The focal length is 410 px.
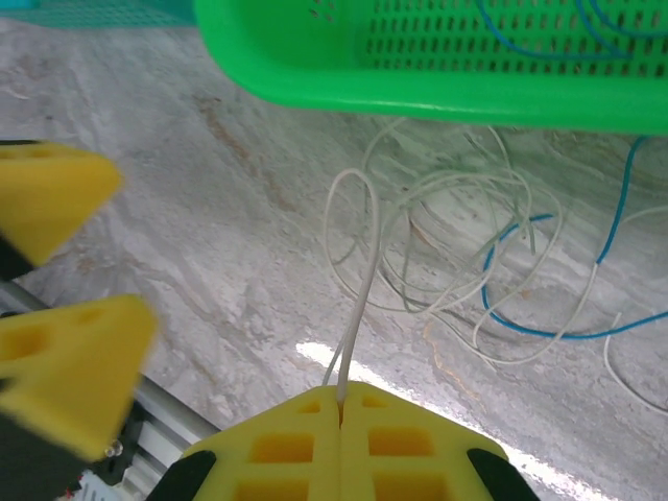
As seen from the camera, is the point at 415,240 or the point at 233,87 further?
the point at 233,87

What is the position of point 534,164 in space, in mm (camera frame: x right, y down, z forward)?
(102, -44, 208)

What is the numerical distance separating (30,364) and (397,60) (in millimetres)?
224

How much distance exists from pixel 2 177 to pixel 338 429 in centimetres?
17.4

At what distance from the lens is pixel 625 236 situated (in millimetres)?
191

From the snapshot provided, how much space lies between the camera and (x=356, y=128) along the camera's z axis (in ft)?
0.815

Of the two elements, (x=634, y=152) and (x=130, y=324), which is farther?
(x=634, y=152)

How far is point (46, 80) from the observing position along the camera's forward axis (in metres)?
0.377

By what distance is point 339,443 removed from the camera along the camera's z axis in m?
0.066

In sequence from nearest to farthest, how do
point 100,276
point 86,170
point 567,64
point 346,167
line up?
1. point 86,170
2. point 567,64
3. point 346,167
4. point 100,276

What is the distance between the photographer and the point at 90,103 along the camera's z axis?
1.152ft

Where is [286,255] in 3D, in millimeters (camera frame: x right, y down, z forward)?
(-32, 3, 268)

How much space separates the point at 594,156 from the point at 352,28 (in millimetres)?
152

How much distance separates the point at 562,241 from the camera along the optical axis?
0.664 feet

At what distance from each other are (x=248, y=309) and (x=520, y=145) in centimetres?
19.5

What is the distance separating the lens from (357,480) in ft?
0.184

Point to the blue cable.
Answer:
(541, 333)

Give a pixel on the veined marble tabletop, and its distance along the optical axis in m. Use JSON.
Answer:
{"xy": [210, 240], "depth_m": 0.295}

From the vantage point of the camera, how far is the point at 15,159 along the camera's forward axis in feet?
0.551
